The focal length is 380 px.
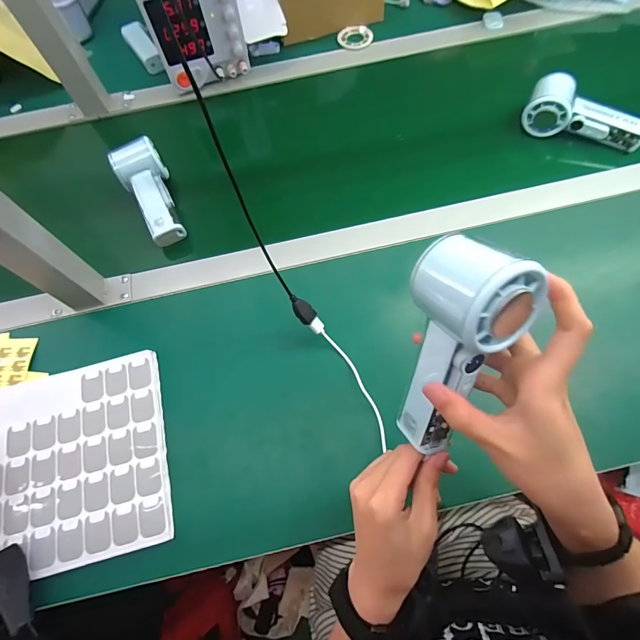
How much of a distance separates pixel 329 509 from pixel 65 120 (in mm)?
703

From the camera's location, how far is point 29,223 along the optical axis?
0.37 meters

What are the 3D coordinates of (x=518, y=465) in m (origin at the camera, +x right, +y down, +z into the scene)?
(0.115, 0.084, 0.219)

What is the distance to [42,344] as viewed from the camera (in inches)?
17.81

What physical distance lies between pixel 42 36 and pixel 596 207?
2.441 ft

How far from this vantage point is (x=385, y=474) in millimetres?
274

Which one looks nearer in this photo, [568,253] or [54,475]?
[54,475]

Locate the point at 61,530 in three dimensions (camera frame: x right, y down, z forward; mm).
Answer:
(-252, 205, 369)

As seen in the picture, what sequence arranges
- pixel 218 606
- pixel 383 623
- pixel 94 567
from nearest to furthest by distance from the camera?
1. pixel 383 623
2. pixel 94 567
3. pixel 218 606

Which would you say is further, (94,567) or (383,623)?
(94,567)

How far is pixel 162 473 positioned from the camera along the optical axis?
0.38m

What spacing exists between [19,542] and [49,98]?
70.4cm

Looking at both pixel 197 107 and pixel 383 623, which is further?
pixel 197 107

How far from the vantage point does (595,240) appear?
458 mm

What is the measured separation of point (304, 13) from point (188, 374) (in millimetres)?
625

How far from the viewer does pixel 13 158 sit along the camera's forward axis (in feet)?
2.56

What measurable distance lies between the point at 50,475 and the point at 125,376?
0.12 meters

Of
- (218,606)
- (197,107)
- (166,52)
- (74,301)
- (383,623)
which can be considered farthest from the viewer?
(218,606)

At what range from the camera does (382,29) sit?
2.176ft

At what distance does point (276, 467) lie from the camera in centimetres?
38.9

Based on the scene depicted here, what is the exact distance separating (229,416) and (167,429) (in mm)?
66

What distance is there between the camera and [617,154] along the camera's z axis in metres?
0.53

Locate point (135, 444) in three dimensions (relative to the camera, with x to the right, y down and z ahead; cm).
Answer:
(-19.1, 13.0, 39.3)
